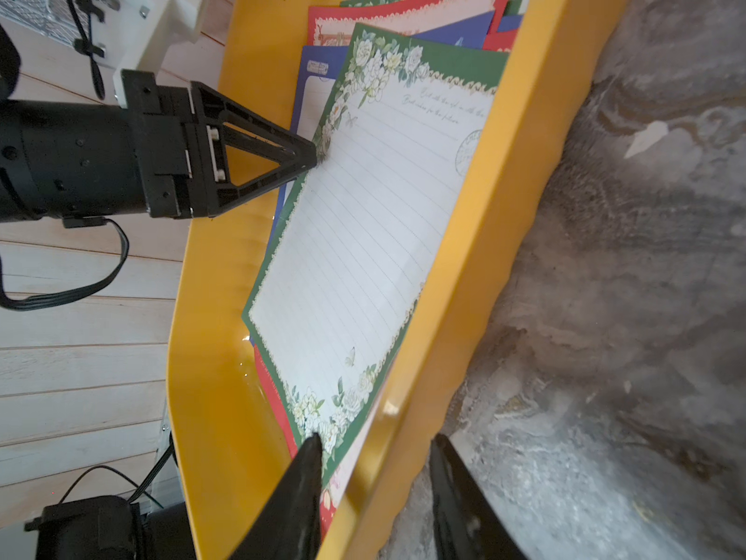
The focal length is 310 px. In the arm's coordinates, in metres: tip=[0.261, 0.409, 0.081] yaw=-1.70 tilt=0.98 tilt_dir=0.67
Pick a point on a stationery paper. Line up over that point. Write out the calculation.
Stationery paper: at (347, 265)
Going straight down, the gripper lands at: (380, 454)
Error right in the image ≈ -0.083 m
Error up in the image ≈ 0.072 m
Image right, in the arm's axes = (cos(yaw), sin(yaw)) = (cos(-1.70), sin(-1.70)) = (-0.129, -0.992)
Image up, in the arm's axes = (-sin(yaw), cos(yaw)) = (0.992, -0.129)
Move = error right · image right + error up · image up = -0.083 · (-0.129, -0.992) + 0.072 · (0.992, -0.129) = (0.082, 0.073) m
Target = tip + move = (0.261, 0.409) + (0.082, 0.073) = (0.343, 0.482) m
Distance to move = √(0.082² + 0.073²) = 0.110 m
Lined up before moving (within 0.02 m)? 0.110 ≥ 0.02, so no
